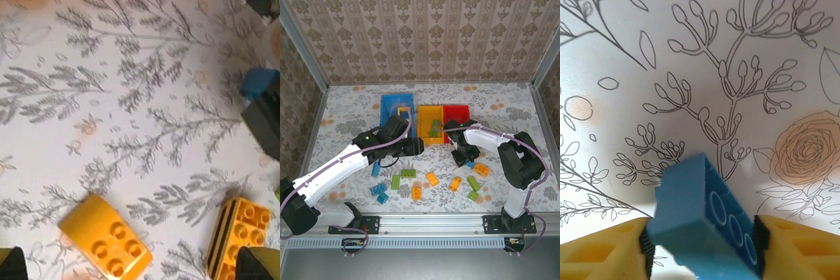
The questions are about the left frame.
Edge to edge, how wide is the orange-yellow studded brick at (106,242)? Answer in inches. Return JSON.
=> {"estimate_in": 1.2}
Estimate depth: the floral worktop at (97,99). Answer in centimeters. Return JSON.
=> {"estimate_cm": 29.0}
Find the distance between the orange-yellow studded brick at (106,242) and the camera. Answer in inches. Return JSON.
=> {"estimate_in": 10.5}
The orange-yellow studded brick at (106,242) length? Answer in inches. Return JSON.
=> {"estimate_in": 2.4}
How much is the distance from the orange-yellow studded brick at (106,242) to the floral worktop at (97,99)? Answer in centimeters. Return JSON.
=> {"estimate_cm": 9.3}
